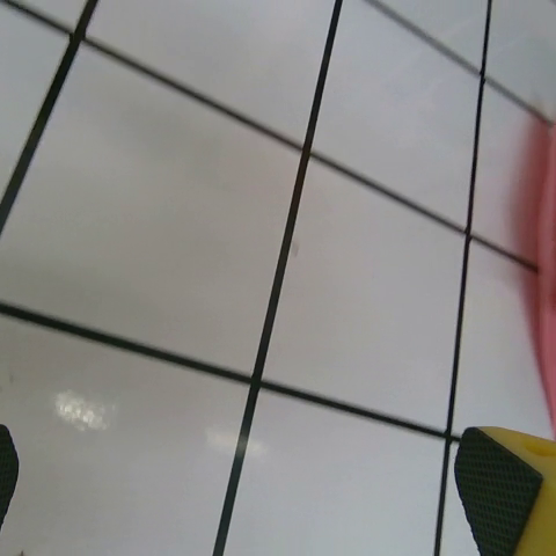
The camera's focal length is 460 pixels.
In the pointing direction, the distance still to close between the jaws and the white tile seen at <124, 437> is 4 centimetres.
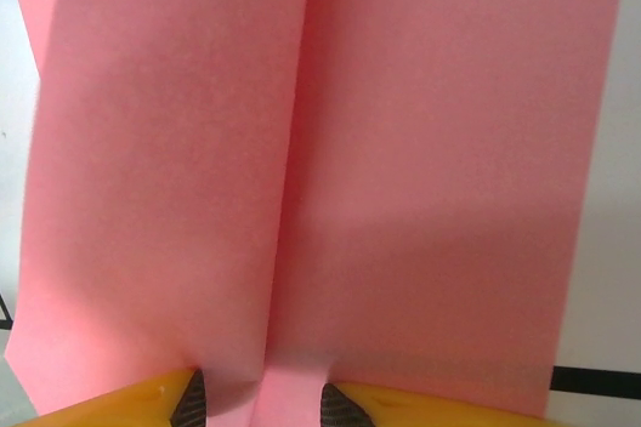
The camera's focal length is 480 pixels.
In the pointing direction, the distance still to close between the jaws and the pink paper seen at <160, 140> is 1 centimetre.
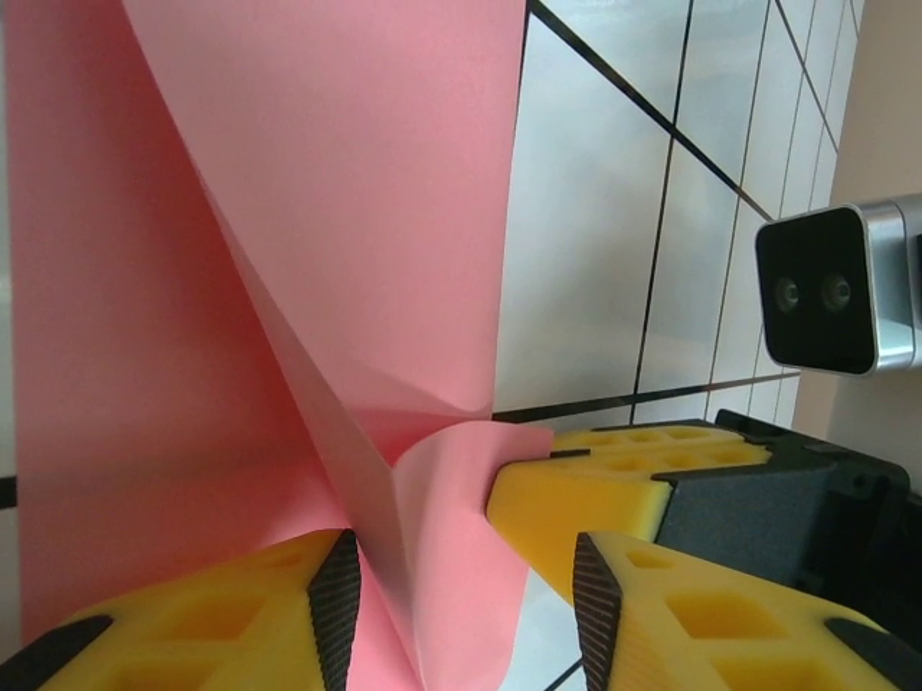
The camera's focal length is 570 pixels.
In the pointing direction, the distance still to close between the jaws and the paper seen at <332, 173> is 3 centimetres.
